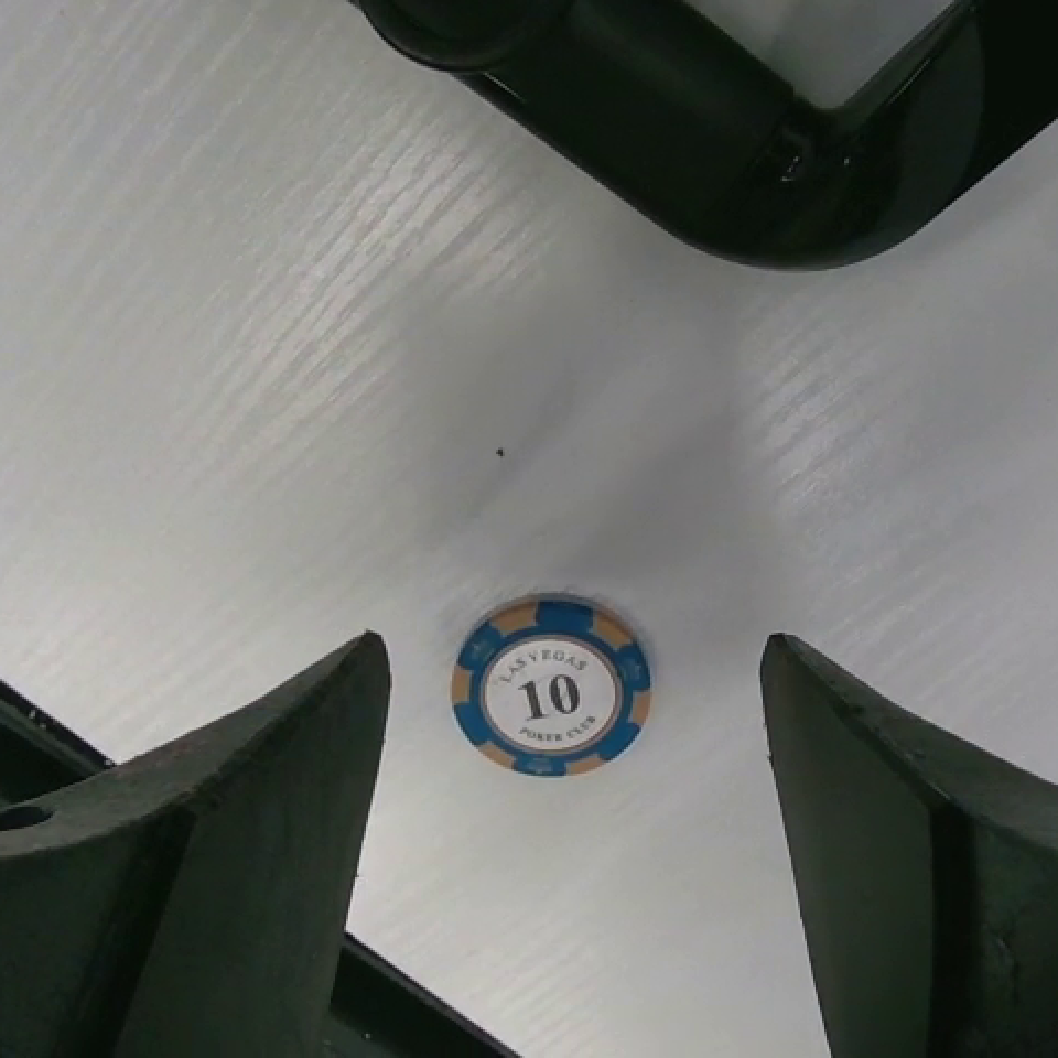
The real width of the outer chip at x=549, y=684 is roughly 1.5 inches.
The camera sees the outer chip at x=549, y=684 at a depth of 6.8 inches.
